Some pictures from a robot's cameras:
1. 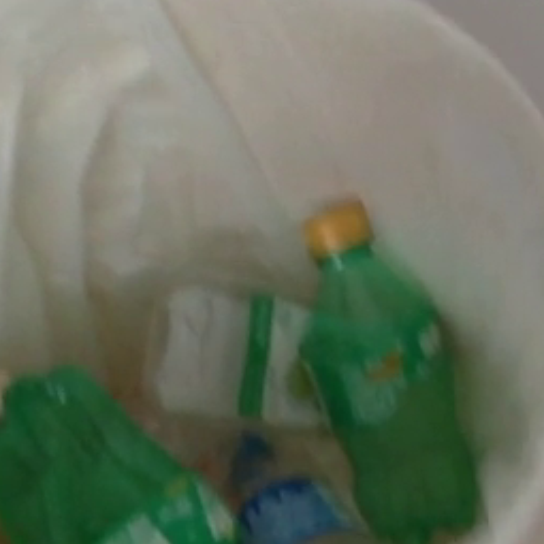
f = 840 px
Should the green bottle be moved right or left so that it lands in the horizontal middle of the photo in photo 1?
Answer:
Left.
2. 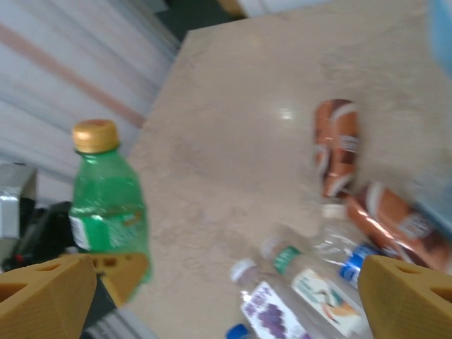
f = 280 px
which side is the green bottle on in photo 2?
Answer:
Left.
